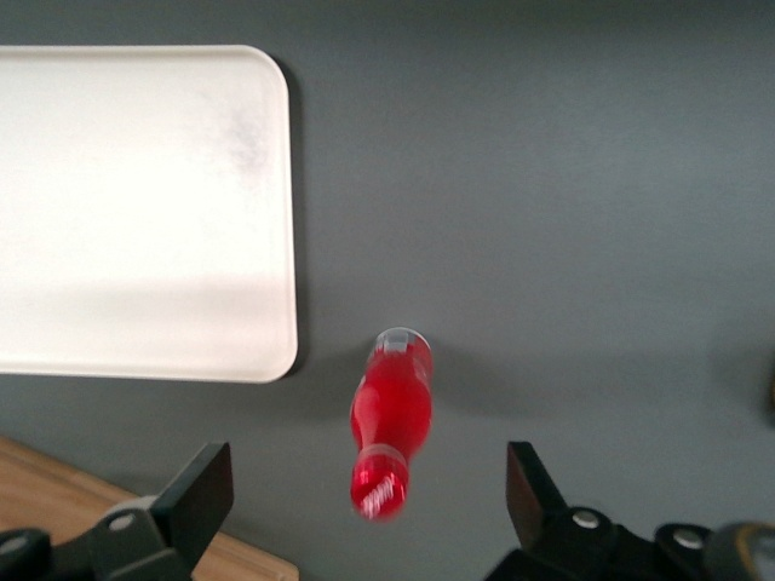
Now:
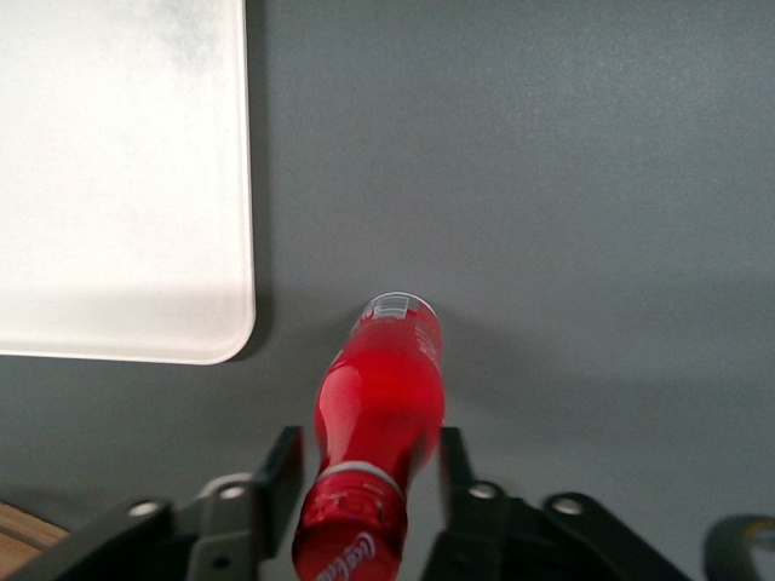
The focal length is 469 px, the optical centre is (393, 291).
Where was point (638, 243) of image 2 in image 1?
[572, 291]
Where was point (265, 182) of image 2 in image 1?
[304, 251]
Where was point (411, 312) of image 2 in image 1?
[409, 346]
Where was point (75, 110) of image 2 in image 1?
[166, 202]
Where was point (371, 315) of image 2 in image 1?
[382, 348]
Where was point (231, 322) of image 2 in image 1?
[280, 351]
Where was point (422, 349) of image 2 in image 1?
[417, 375]
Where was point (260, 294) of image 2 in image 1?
[301, 331]
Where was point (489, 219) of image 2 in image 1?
[465, 275]
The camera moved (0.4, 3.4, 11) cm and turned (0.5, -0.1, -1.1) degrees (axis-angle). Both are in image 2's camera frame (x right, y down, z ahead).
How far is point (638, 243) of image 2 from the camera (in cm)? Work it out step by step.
Match in image 1: (572, 291)
Lens distortion: small
Corrected for the turn = (572, 291) rotated by (-0.5, 0.1, 1.1) degrees = (573, 299)
Disparity in x = 573 - 638 = -65 px
Pixels from centre = 573 - 393 = 180 px
Depth = (focal length * move right - pixels from centre * move ahead) / disparity = (469 * 0.4 - 180 * 11) / (-65) = (187.6 - 1980) / (-65) = -1792.4 / (-65) = 27.6 cm
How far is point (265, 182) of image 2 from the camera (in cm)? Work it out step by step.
Match in image 1: (304, 251)
Lens distortion: small
Corrected for the turn = (304, 251) rotated by (-0.5, 0.1, 1.1) degrees = (306, 253)
Disparity in y = 253 - 182 = 71 px
Pixels from centre = 253 - 291 = -38 px
Depth = (focal length * move down - pixels from centre * move ahead) / disparity = (469 * 3.4 - (-38) * 11) / 71 = (1594.6 - (-418)) / 71 = 2012.6 / 71 = 28.3 cm
